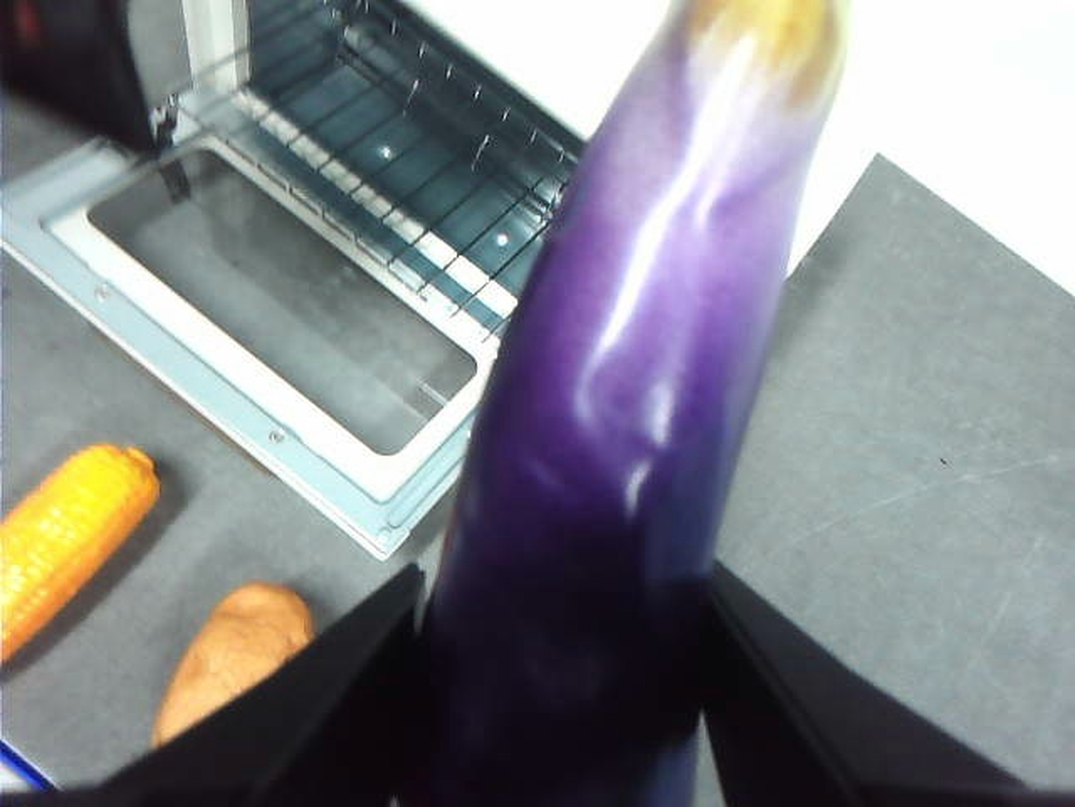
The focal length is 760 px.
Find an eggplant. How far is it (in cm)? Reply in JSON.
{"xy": [622, 456], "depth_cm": 8.4}
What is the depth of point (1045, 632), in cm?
54.5
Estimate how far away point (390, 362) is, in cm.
48.0
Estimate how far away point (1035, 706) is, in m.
0.52
